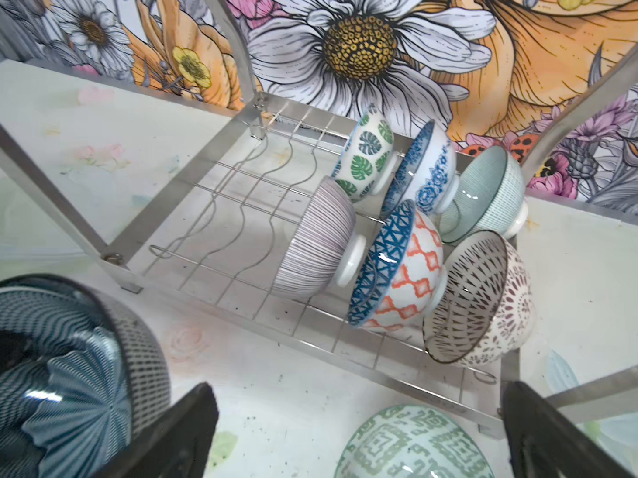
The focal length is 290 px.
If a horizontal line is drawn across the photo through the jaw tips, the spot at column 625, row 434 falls below it.
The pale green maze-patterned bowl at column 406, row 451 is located 0.195 m from the end effector's fingertips.
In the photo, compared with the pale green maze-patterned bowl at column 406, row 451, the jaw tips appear higher.
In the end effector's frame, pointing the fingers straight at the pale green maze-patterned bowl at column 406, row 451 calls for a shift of 0.041 m right and 0.174 m down.
